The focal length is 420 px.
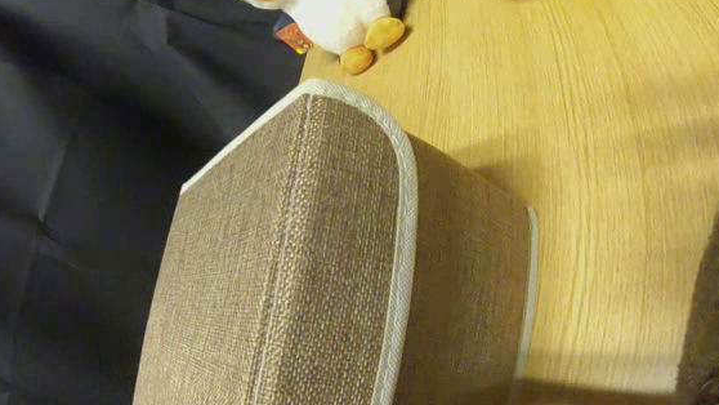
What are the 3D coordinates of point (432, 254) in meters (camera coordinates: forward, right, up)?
(0.184, 0.033, -0.026)

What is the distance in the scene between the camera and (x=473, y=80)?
1.190ft

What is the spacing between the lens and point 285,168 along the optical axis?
15.7cm

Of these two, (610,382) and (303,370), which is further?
(610,382)

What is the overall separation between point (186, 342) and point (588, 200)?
0.824 ft

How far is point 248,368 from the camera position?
12.5cm

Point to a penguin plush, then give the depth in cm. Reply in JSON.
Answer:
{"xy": [324, 1], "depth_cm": 43.9}

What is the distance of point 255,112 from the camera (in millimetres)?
954

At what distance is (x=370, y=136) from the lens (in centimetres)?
17.2

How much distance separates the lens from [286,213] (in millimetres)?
145

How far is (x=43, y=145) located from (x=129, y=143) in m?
0.192

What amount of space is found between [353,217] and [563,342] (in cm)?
16.4

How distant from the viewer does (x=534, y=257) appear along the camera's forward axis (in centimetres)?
25.3

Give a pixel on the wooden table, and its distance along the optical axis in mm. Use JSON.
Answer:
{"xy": [620, 111], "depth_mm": 241}

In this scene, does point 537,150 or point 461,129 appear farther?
point 461,129

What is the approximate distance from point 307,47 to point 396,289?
0.467m

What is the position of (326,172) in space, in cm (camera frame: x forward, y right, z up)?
(15.4, -1.2, 1.3)

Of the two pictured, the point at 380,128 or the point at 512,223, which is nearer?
the point at 380,128

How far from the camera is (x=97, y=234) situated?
71.2 centimetres

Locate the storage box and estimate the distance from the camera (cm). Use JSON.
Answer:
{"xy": [479, 293], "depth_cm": 20.4}
